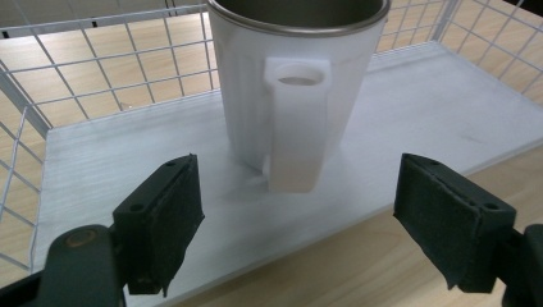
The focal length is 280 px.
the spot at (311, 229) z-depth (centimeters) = 16.4
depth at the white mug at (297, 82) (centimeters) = 11.3
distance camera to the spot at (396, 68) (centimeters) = 27.7
